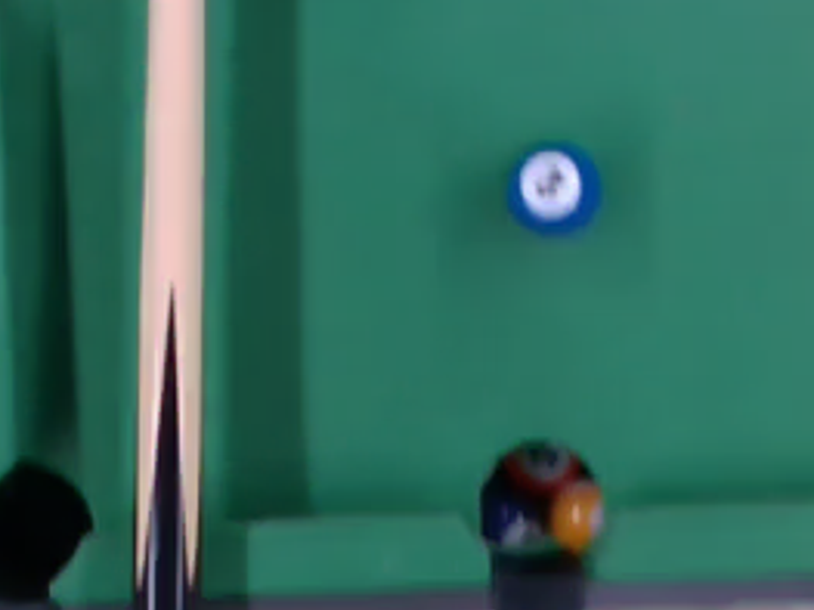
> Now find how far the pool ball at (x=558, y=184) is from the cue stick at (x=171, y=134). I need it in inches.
3.9
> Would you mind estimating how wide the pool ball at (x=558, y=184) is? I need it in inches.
0.9
